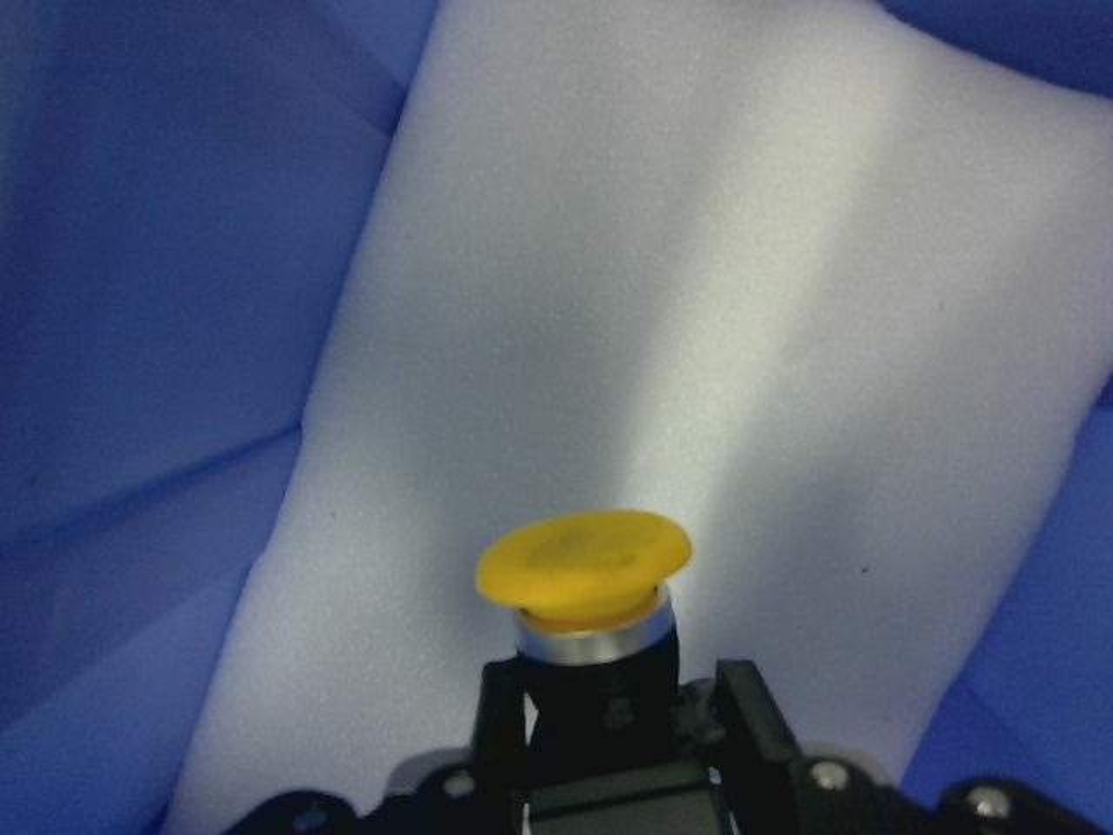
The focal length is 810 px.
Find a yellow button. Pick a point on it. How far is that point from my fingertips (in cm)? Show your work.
Where the fingertips would meet: pixel (619, 708), depth ≈ 16.0 cm
Yellow button: pixel (588, 569), depth ≈ 14.9 cm
Forward = object depth − fingertip depth = 14.9 − 16.0 = -1.1 cm
Right of the fingertips ≈ -0.7 cm
Down from the fingertips ≈ -3.0 cm
Straight-line distance = √(forward² + right² + down²) = √((-1.1)² + (-0.7)² + (-3.0)²) = 3.3 cm
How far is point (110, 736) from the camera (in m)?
0.159
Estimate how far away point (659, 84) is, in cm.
18.3
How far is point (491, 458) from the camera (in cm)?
19.8
